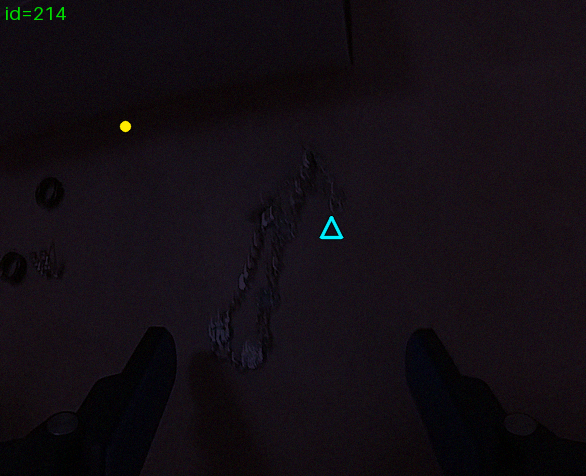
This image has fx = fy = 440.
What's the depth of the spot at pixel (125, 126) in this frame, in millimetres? Approx. 167 mm
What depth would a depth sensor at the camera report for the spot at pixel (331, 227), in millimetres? Approx. 141 mm
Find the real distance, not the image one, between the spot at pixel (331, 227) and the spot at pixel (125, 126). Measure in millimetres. Approx. 94 mm
